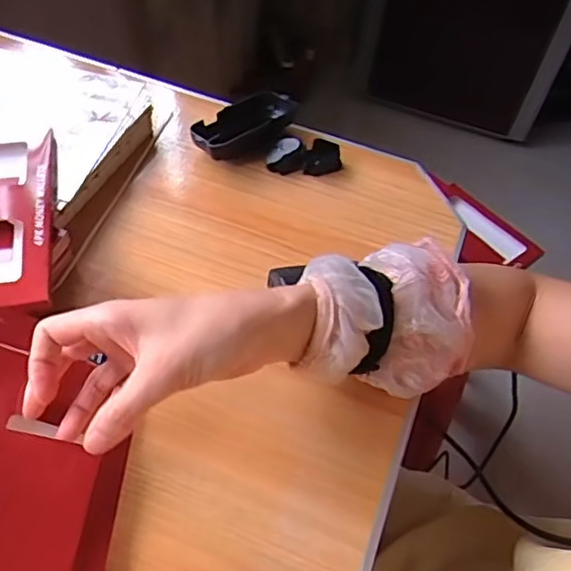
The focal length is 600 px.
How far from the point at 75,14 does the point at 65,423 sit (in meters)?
1.380

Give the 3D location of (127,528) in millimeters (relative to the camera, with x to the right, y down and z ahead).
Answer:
(-99, 152, 373)

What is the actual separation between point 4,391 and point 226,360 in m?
0.150

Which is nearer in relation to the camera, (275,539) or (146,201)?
(275,539)

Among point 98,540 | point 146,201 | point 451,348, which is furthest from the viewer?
point 146,201

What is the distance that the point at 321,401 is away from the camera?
1.421ft

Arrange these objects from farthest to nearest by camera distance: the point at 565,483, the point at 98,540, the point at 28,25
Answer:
the point at 28,25
the point at 565,483
the point at 98,540

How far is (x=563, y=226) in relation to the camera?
75.69 inches

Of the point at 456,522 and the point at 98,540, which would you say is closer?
the point at 98,540

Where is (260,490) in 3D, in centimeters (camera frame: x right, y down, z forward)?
(-1.7, 13.4, 39.2)

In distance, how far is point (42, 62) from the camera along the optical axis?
628 mm

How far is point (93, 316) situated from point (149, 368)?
48 millimetres

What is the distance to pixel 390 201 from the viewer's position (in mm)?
569

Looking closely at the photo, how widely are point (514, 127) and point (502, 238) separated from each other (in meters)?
1.102

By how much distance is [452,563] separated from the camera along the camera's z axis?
54.1cm

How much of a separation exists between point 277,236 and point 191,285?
0.091 meters

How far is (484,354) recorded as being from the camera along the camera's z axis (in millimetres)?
448

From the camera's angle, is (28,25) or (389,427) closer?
(389,427)

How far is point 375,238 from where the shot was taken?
1.776 feet

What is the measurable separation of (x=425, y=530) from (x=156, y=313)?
0.373m

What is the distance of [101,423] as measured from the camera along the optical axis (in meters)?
0.321

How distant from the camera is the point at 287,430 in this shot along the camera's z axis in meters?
0.417

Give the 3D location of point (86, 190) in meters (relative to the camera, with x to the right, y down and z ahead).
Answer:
(-0.175, -0.084, 0.528)
